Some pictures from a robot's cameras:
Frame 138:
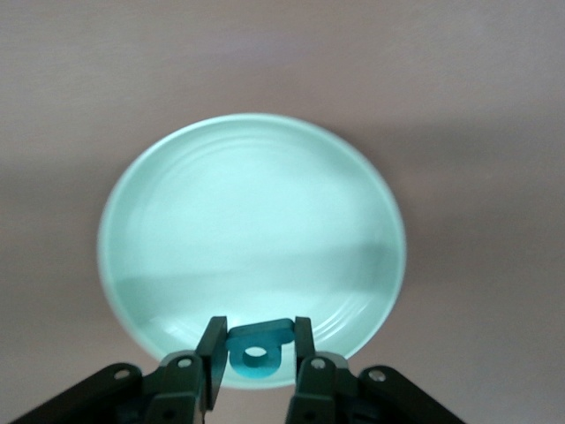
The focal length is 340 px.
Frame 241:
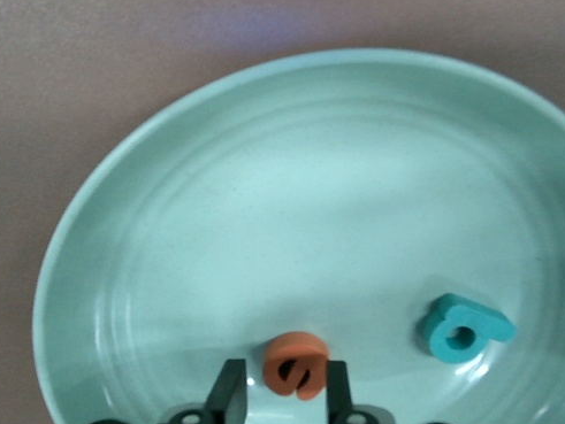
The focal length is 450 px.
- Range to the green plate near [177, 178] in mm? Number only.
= 137
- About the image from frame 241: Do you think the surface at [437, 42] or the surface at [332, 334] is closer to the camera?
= surface at [437, 42]
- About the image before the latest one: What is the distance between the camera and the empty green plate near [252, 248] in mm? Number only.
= 242
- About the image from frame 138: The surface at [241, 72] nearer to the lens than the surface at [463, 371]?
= yes
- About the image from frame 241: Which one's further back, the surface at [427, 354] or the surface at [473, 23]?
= surface at [427, 354]
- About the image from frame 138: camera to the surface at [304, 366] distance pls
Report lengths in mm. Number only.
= 116
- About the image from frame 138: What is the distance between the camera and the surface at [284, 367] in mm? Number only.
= 263
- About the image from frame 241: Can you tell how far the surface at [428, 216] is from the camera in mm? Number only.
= 147
